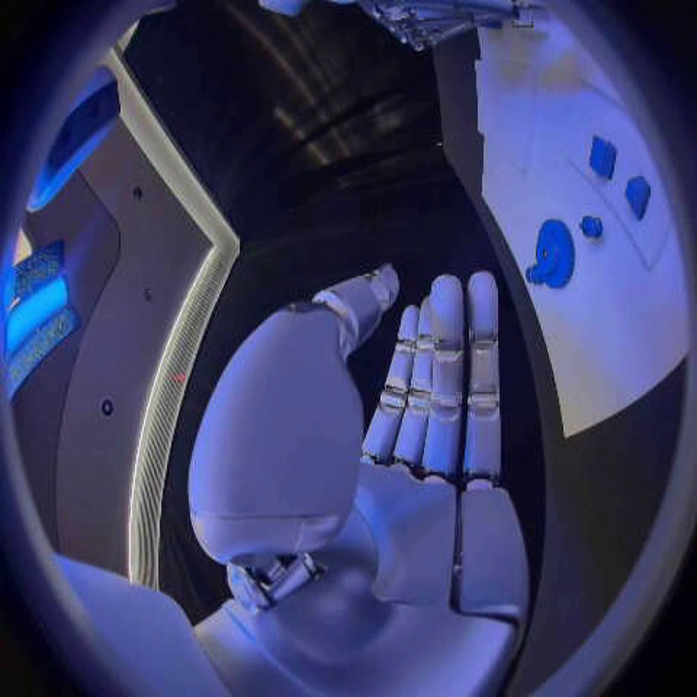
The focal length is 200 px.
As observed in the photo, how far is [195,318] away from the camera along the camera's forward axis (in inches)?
56.87

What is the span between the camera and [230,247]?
174.8cm

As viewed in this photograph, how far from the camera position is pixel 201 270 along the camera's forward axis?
1526 mm

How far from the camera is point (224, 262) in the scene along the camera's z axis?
168.6 cm

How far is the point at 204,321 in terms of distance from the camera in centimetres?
149.2

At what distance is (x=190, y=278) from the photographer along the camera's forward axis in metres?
1.47

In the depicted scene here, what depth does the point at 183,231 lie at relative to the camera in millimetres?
1430

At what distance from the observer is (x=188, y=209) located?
1456mm

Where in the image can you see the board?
(581,321)
